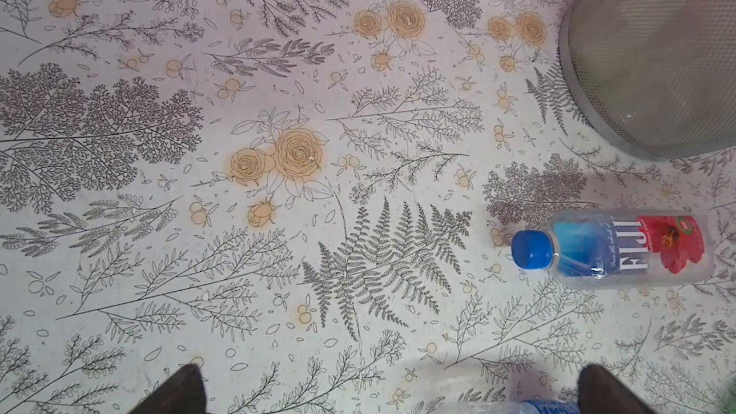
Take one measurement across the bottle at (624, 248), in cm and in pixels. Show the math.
True size: about 17.0 cm
Edges: (511, 248), (708, 248)
Size in the image = 708 - 511 = 197 px
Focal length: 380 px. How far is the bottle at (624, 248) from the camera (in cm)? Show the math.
Distance = focal length * true size / size in the image = 380 * 17.0 / 197 = 32.8 cm
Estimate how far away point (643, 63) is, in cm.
34.1
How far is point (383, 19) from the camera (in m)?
0.38
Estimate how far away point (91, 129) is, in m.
0.29
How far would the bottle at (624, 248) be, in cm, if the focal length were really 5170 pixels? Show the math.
Distance = focal length * true size / size in the image = 5170 * 17.0 / 197 = 446.1 cm
